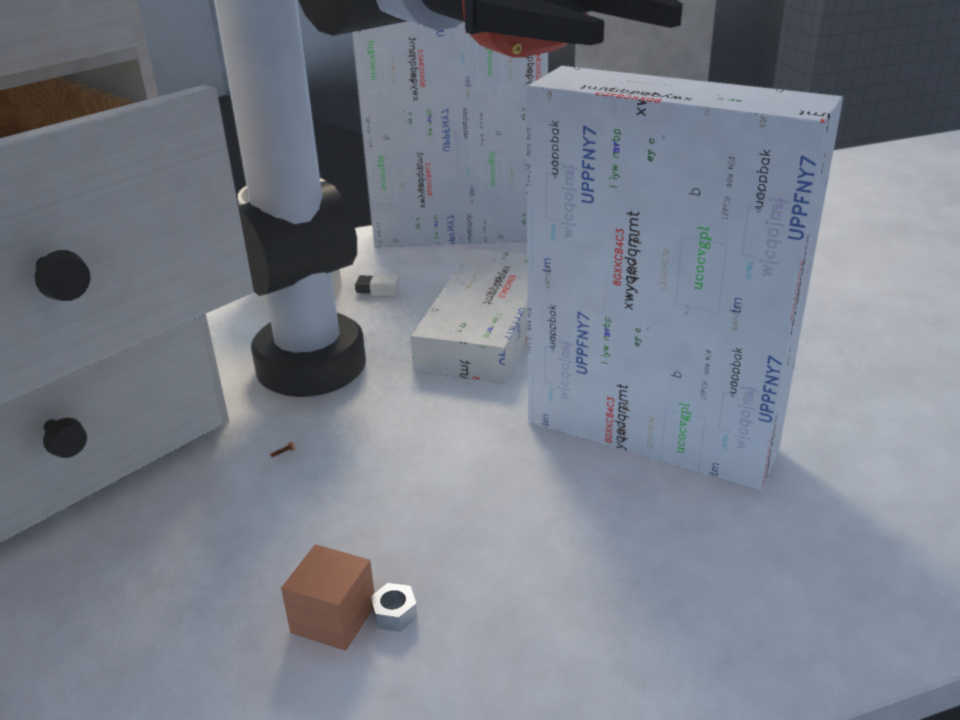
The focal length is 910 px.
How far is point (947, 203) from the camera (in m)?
1.096
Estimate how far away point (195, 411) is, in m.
0.717
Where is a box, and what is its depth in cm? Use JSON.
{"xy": [671, 261], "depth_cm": 61.2}
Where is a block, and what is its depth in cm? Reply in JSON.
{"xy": [329, 596], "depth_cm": 54.0}
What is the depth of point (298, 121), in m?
0.688
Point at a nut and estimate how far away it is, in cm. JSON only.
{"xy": [396, 615], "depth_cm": 56.0}
